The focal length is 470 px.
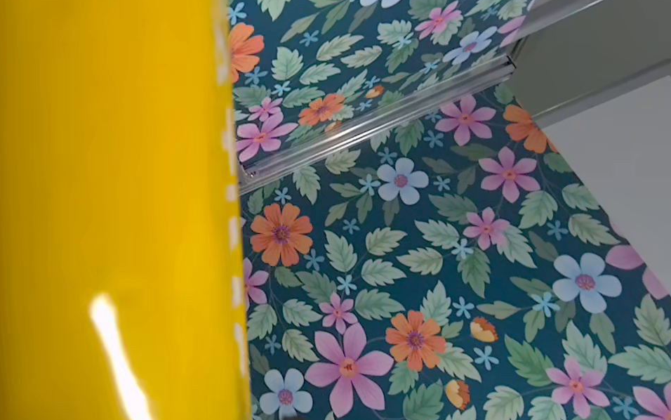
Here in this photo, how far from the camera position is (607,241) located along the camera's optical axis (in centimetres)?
92.1

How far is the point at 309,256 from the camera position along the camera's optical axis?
3.000 feet

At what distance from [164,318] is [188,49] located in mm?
33

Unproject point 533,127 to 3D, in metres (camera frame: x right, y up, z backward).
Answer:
(0.326, 0.142, -0.984)

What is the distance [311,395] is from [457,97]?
0.58 m

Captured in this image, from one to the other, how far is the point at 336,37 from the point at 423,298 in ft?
1.44

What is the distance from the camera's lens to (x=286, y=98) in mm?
781

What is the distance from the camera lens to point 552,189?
94.8 centimetres

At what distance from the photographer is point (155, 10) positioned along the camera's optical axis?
0.174 feet

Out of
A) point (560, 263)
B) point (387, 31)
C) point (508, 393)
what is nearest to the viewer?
point (387, 31)

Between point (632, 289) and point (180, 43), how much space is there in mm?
958

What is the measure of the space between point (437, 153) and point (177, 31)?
93.8 centimetres

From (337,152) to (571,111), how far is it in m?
0.42

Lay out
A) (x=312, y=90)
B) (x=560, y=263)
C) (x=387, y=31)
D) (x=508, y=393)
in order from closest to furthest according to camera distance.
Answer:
(x=387, y=31) → (x=312, y=90) → (x=508, y=393) → (x=560, y=263)

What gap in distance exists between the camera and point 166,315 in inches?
2.35

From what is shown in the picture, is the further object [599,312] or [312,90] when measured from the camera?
[599,312]

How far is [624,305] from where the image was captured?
89.2 centimetres

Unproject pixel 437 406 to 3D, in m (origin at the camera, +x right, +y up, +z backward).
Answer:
(0.141, -0.285, -0.846)

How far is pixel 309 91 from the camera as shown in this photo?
31.17 inches

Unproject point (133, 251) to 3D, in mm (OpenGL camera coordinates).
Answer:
(-26, -5, -56)

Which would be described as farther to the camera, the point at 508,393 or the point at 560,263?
the point at 560,263

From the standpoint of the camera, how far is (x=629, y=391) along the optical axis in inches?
33.70

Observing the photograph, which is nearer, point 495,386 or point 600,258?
point 495,386
